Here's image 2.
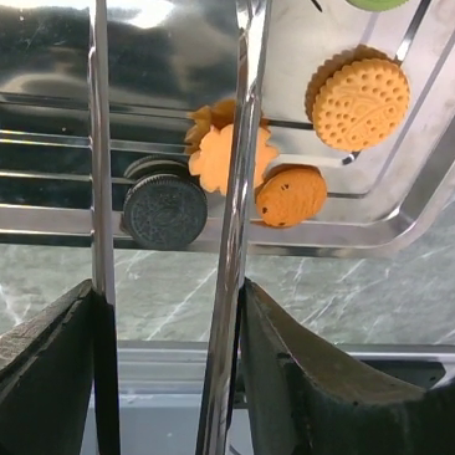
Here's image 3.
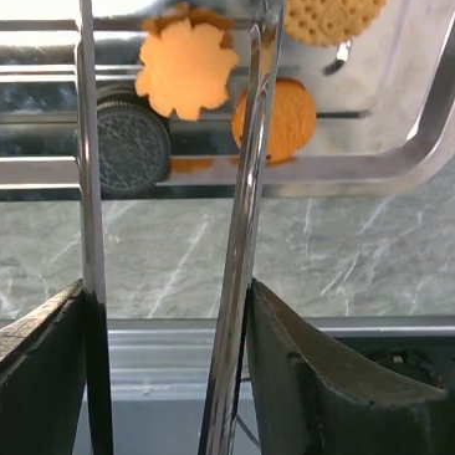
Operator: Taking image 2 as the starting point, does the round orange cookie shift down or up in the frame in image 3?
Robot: up
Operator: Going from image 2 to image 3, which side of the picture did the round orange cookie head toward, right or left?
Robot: left
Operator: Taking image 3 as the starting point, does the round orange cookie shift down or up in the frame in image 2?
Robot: down
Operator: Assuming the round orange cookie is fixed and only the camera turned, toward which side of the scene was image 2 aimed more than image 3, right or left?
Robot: left
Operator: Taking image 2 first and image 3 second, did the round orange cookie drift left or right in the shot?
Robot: left
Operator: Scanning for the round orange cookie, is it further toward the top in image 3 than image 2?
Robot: yes
